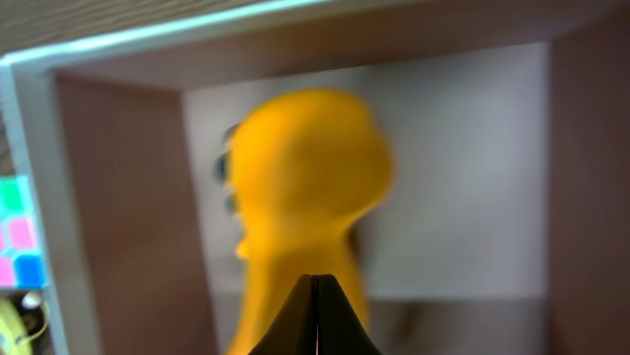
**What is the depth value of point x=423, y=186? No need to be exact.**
It's roughly 0.16m from the lens.

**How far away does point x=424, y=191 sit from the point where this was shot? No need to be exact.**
Around 0.16m.

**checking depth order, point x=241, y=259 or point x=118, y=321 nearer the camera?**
Point x=118, y=321, I think.

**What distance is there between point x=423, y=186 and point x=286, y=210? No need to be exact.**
Looks like 0.08m.

